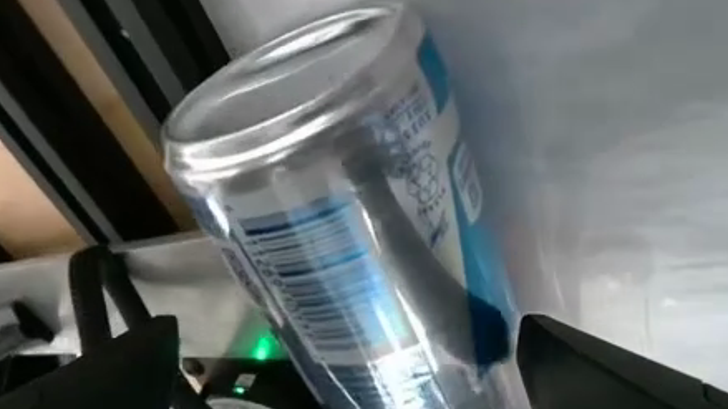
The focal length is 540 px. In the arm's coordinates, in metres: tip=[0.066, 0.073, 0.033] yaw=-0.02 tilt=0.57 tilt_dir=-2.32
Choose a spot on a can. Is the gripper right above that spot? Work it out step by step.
Can: pixel (342, 338)
Spot straight below the gripper: (402, 203)
Error right in the image ~ 0.001 m
Error up in the image ~ 0.008 m (as if seen from straight overhead; perspective puts the point's pixel below the landing spot)
Image right, in the arm's axes = (cos(yaw), sin(yaw)) = (cos(-0.02), sin(-0.02)) = (1.000, -0.020)
Image up, in the arm's axes = (-sin(yaw), cos(yaw)) = (0.020, 1.000)
Move = error right * image right + error up * image up = 0.001 * (1.000, -0.020) + 0.008 * (0.020, 1.000) = (0.001, 0.008) m
Goal = tip + move = (0.066, 0.073) + (0.001, 0.008) = (0.067, 0.081) m
Length of the move = sqrt(0.001**2 + 0.008**2) = 0.008 m
Lined up (within 0.02 m)? 0.008 < 0.02, so yes
